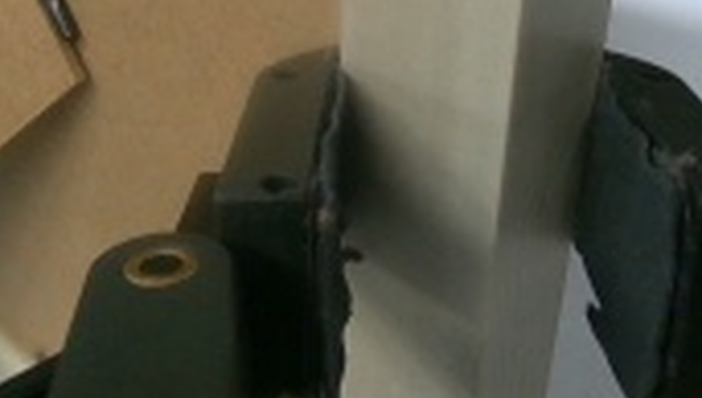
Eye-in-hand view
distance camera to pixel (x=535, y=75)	82 millimetres
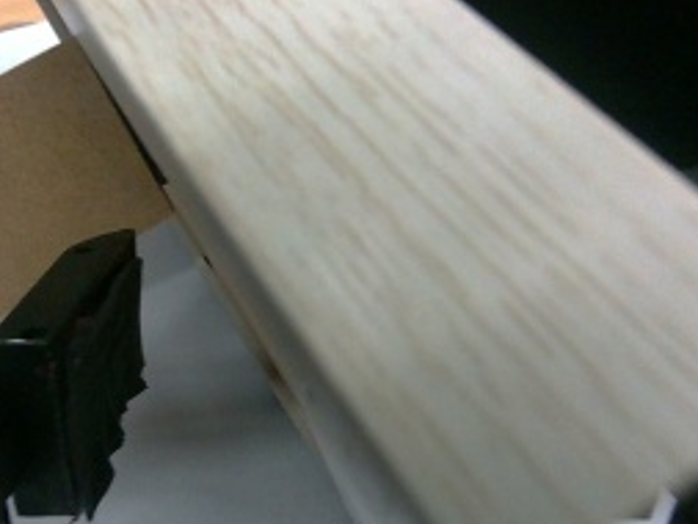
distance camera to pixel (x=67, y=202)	124 millimetres
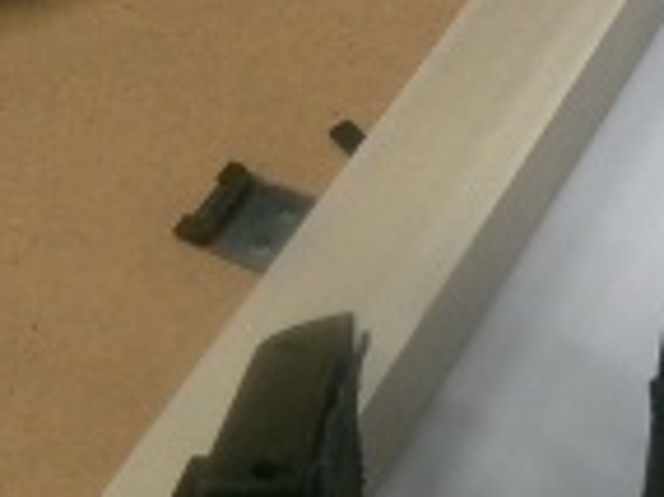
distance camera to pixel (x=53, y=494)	112 millimetres
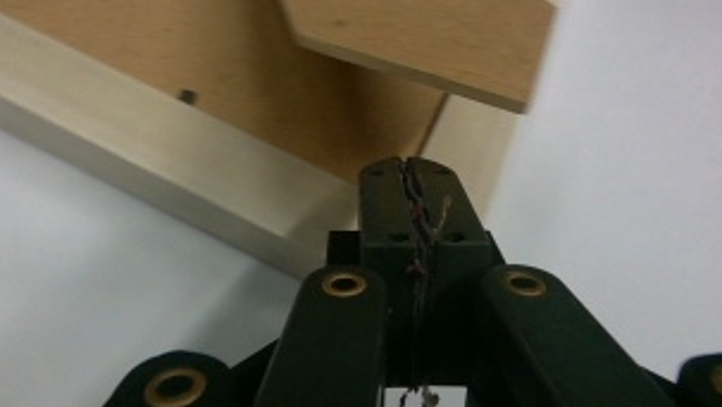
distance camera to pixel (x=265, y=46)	178 millimetres
